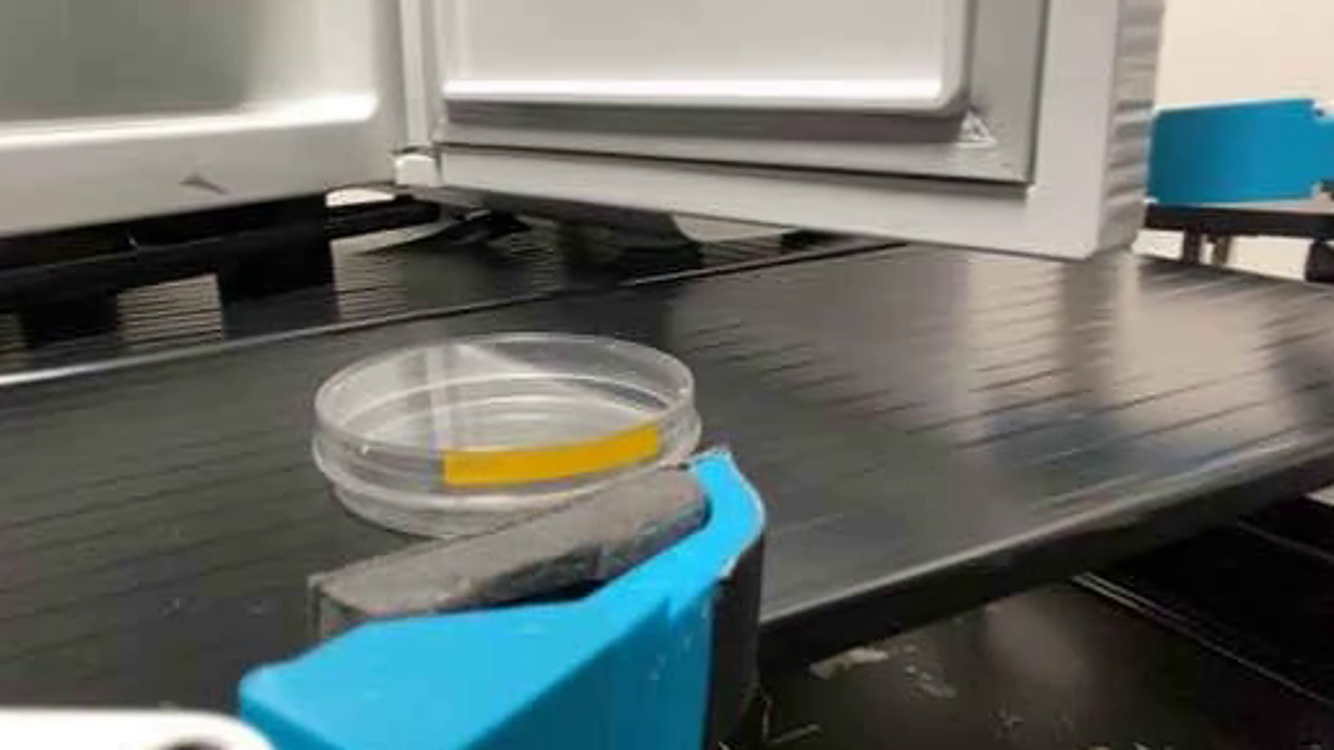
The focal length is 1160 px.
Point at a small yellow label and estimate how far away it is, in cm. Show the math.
Position in the image: (507, 465)
Opposite edges: (444, 473), (659, 443)
Span in pixels = √((659 - 444)² + (473 - 443)²) = 217 px
True span ≈ 4.8 cm
Distance from the camera = focal length × true span / span in pixels = 1160 × 4.8 / 217 = 25.7 cm
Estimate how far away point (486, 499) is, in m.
0.252
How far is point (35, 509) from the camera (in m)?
0.284
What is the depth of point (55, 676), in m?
0.208
